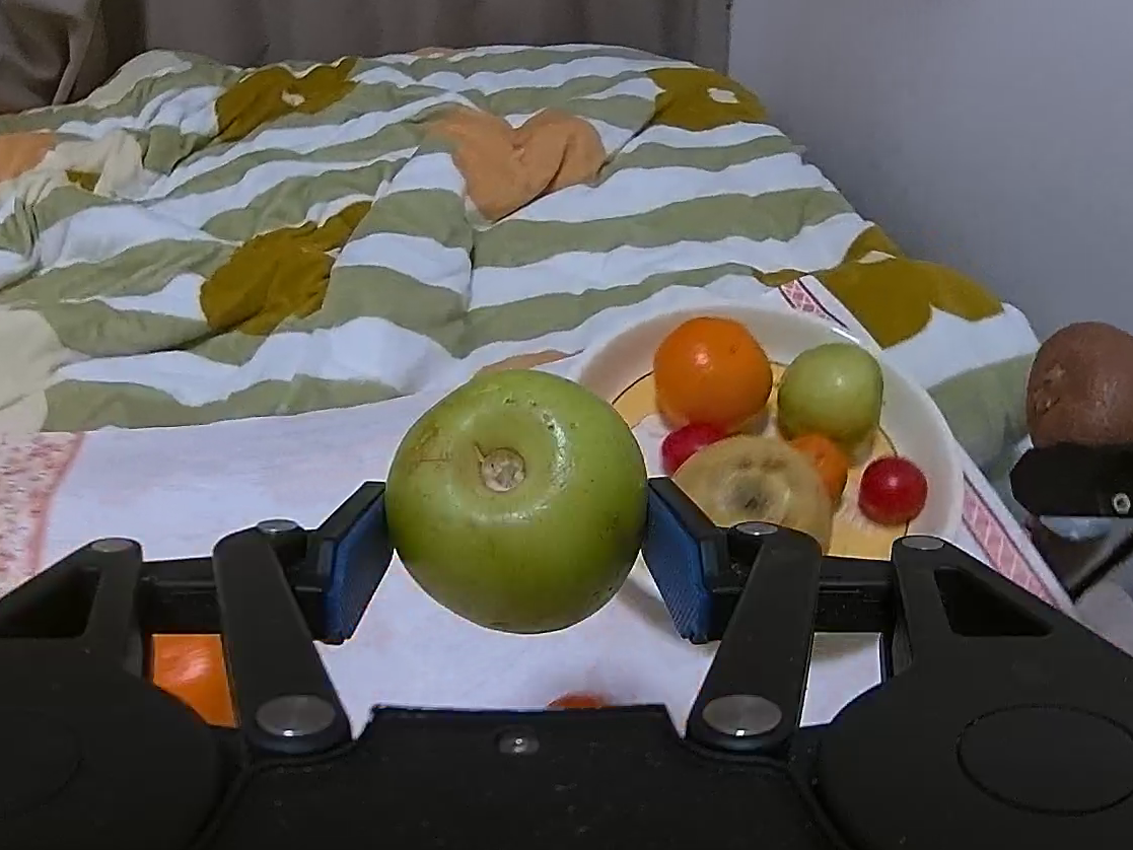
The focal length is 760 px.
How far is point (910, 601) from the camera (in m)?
0.082
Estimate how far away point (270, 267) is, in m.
0.743
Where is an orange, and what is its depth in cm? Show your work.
Pixel: (712, 371)
Opposite edges: (653, 368), (771, 377)
Apparent size = sqrt((771 - 653)^2 + (377 - 368)^2) = 118 px
Actual size ≈ 5.8 cm
Depth = focal length * actual size / apparent size = 760 * 5.8 / 118 = 37.4 cm
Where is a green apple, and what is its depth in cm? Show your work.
Pixel: (515, 495)
Opposite edges: (402, 441), (634, 557)
Apparent size = sqrt((634 - 402)^2 + (557 - 441)^2) = 259 px
Actual size ≈ 4.7 cm
Depth = focal length * actual size / apparent size = 760 * 4.7 / 259 = 13.8 cm
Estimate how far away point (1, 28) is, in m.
1.009
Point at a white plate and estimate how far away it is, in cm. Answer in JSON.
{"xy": [617, 367], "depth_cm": 38.4}
